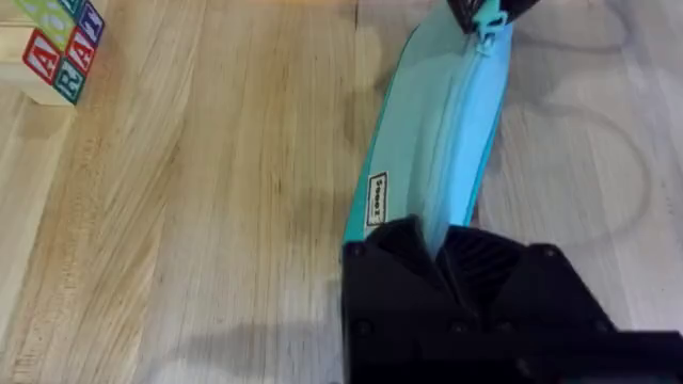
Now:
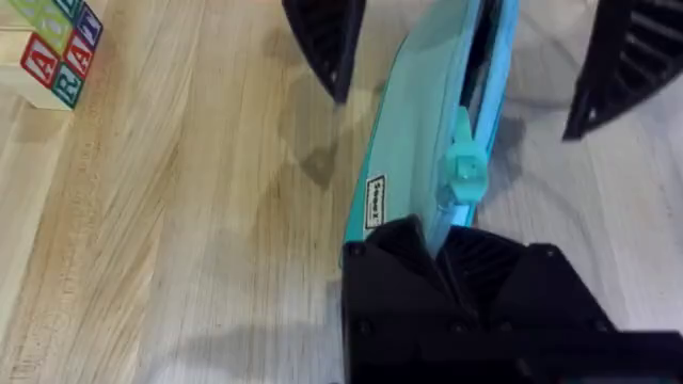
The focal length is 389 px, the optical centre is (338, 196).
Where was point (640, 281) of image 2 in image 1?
[641, 278]
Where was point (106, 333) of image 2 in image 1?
[107, 328]
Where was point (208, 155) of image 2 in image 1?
[209, 151]
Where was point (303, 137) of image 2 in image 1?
[304, 133]
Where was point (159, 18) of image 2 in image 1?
[161, 15]
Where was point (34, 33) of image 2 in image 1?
[36, 29]
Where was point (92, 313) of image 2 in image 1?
[93, 308]
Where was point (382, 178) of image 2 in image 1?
[384, 175]
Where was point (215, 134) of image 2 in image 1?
[216, 131]
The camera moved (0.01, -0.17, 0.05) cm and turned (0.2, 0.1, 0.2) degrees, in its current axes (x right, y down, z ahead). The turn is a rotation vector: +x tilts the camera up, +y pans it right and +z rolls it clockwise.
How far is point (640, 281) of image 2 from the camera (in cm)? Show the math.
In image 1: (641, 278)
Lens distortion: small
Without the rotation = (641, 278) rotated by (-0.2, -0.1, -0.2) degrees = (640, 278)
Shift in y = 278 − 281 = -3 px, too small to triangulate
Estimated depth ≈ 26.2 cm
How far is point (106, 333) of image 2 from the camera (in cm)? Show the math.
In image 1: (107, 328)
Lens distortion: small
Without the rotation = (107, 328) rotated by (-0.2, -0.1, -0.2) degrees = (106, 330)
Shift in y = 330 − 333 = -3 px, too small to triangulate
Estimated depth ≈ 25.6 cm
